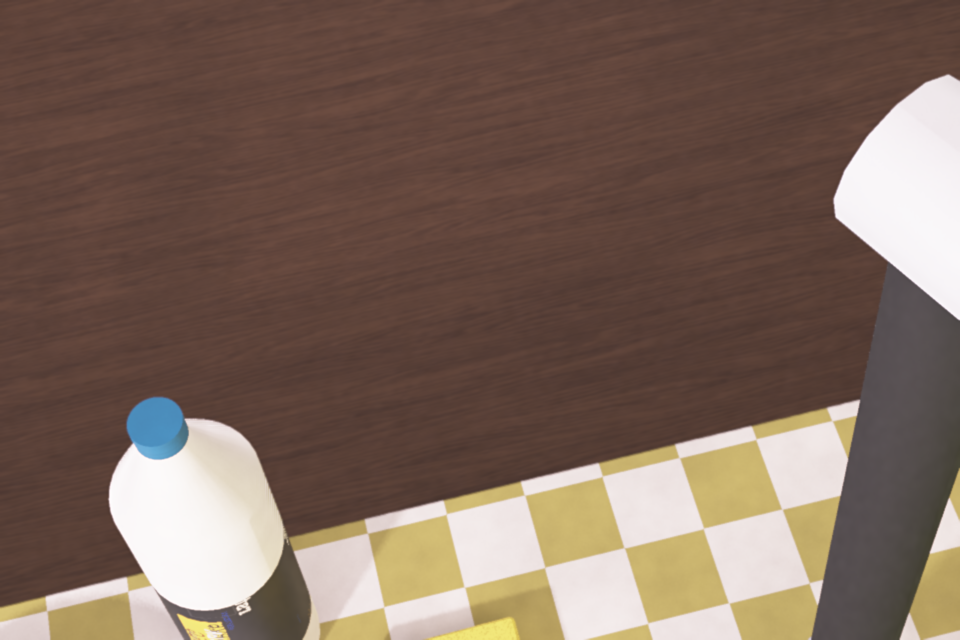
Between the bottle at [208, 530] and point [275, 180], the object deeper in the scene is point [275, 180].
The 3D distance between the bottle at [208, 530] and point [823, 26] comes to 1.495 m.
distance from point [306, 546] to point [923, 510] is roughly 0.585 m
Along the camera's viewing axis, point [823, 26] is 2.191 m out.
Of point [923, 375] and point [620, 590], the one farther from the camera is point [620, 590].
In this photo, of point [306, 546] and point [50, 40], the one closer to the camera is point [306, 546].
The z-distance from the camera to point [923, 510] is 0.691 m.
